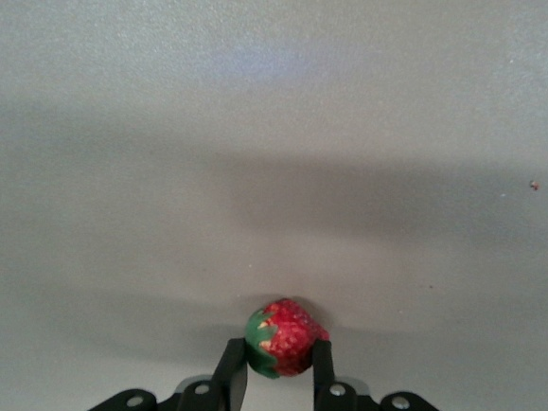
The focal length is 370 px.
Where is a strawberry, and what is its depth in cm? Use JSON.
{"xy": [282, 331], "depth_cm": 15.3}
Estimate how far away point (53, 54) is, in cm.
14.0
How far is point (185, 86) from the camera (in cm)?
14.2
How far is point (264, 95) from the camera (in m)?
0.14
